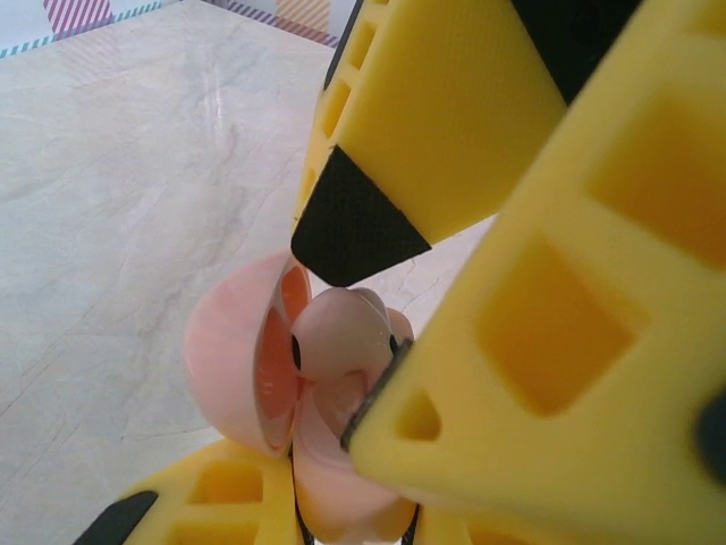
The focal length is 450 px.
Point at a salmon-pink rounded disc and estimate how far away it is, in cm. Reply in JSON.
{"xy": [238, 343], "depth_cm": 6.7}
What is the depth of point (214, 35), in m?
0.557
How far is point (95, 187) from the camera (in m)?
0.339
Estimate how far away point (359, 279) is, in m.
0.088
